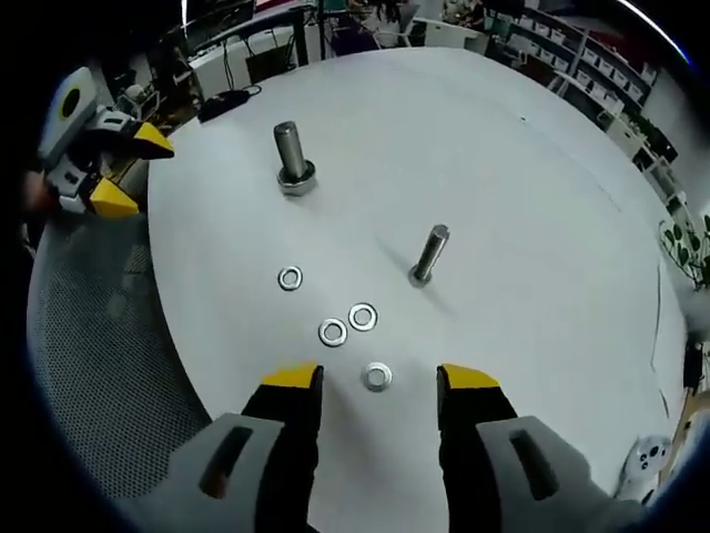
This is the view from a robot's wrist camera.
Question: gripper aperture needed for the washer at pixel x=363, y=305? I need it in cm. Tell me briefly.
Answer: Somewhere near 1.9 cm.

